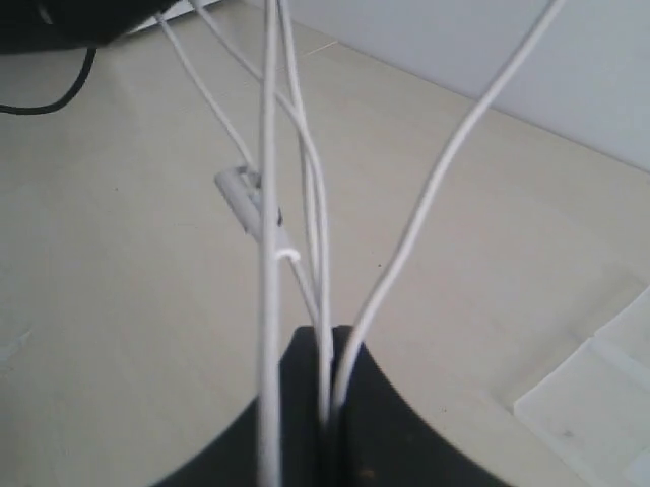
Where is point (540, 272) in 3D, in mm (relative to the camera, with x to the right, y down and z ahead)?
(208, 46, 483)

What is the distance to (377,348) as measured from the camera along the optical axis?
45.0cm

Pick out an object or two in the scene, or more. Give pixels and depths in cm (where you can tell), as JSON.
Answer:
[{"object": "strands", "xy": [268, 204]}, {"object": "case", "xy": [589, 396], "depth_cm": 39.1}]

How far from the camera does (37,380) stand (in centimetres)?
47.9

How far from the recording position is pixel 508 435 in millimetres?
379

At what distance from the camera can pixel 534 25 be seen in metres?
0.569

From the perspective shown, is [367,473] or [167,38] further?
[167,38]

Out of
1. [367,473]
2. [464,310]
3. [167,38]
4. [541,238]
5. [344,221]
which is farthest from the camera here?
[167,38]

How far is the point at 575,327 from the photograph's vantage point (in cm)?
43.6

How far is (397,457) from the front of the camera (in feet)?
0.221

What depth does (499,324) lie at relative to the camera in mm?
449

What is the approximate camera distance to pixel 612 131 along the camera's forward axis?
0.568 m

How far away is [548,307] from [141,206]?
0.492 meters

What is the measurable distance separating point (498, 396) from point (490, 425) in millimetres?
26

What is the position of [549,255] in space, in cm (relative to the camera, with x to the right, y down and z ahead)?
(22.3, 3.0, 49.7)

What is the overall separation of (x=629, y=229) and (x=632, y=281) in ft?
0.227

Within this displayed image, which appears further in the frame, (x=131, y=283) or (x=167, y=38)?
(x=167, y=38)

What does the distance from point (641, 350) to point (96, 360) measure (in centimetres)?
48.3
